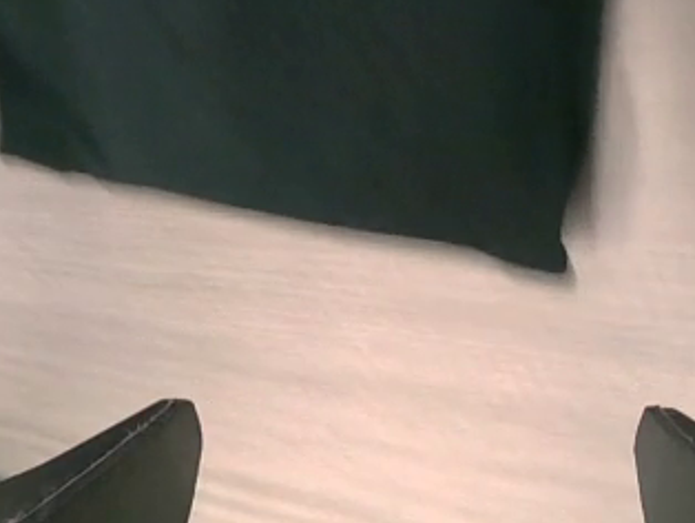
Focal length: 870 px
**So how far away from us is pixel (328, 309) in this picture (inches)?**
11.0 in.

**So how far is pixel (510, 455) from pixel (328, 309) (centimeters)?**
7.4 cm.

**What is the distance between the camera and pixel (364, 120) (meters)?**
0.226 m.

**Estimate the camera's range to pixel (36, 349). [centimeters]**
37.6 cm.

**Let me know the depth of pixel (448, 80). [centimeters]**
21.1 cm.

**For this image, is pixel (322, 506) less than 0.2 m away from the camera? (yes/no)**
No.

